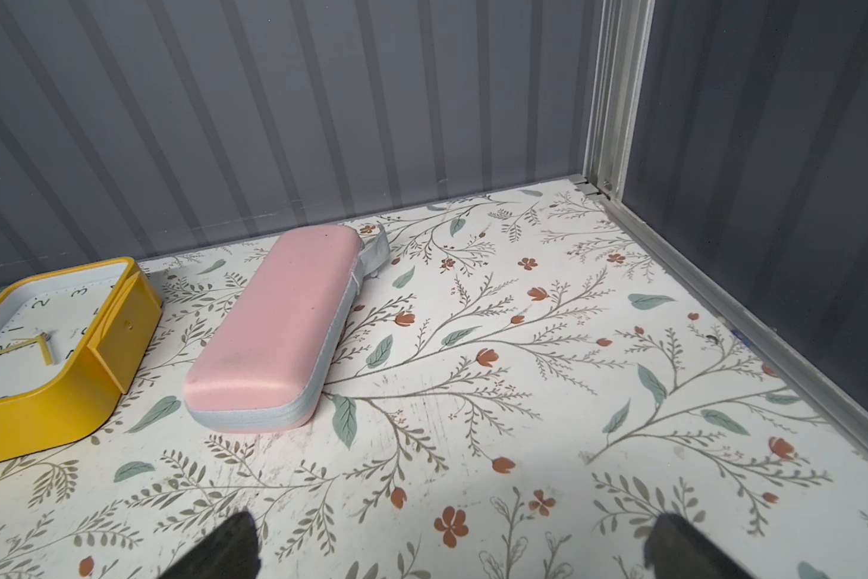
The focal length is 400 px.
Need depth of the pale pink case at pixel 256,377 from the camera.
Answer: The camera is 0.224 meters from the pale pink case at pixel 256,377.
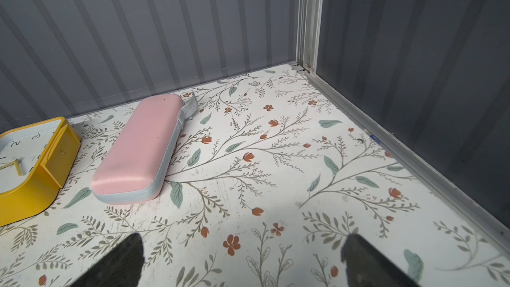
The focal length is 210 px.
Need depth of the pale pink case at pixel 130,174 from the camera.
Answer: The camera is 0.224 meters from the pale pink case at pixel 130,174.
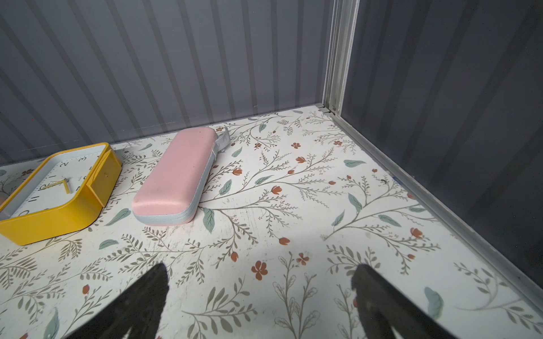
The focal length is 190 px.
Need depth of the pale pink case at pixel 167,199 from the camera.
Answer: The camera is 0.224 meters from the pale pink case at pixel 167,199.
